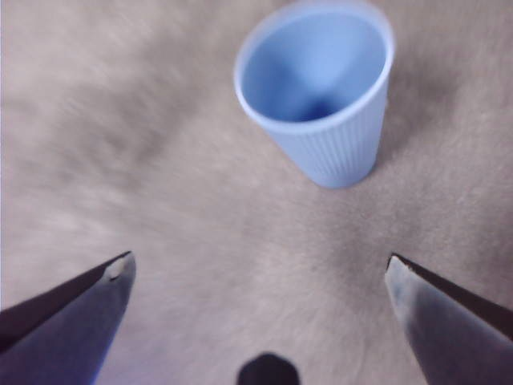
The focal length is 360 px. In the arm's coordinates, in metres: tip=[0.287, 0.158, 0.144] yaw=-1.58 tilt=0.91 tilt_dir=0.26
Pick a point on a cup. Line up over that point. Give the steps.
Cup: at (314, 64)
Spot straight below the gripper: (318, 315)
Error right in the picture ≈ 0.020 m
Error up in the picture ≈ 0.139 m
Picture right, in the arm's axes = (cos(yaw), sin(yaw)) = (cos(-1.58), sin(-1.58)) = (-0.009, -1.000)
Picture up, in the arm's axes = (-sin(yaw), cos(yaw)) = (1.000, -0.009)
Move = error right * picture right + error up * picture up = 0.020 * (-0.009, -1.000) + 0.139 * (1.000, -0.009) = (0.139, -0.021) m
Target = tip + move = (0.287, 0.158) + (0.139, -0.021) = (0.426, 0.137) m
Length of the move = sqrt(0.139^2 + (-0.021)^2) = 0.141 m
Lined up before the move (within 0.02 m)? 0.141 >= 0.02, so no
